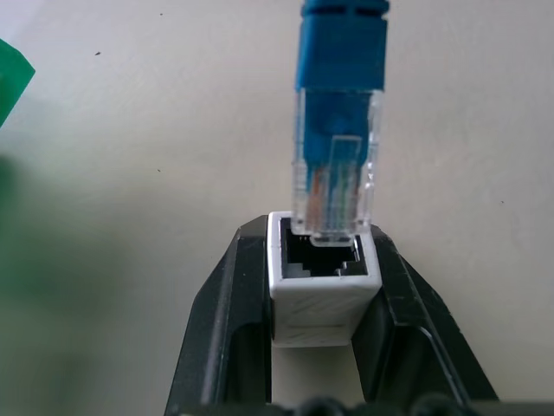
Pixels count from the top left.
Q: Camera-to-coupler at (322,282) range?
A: 65 mm
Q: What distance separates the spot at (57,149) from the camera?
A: 121 mm
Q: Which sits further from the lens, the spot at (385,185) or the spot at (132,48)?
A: the spot at (132,48)
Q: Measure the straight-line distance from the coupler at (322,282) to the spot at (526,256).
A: 70 mm
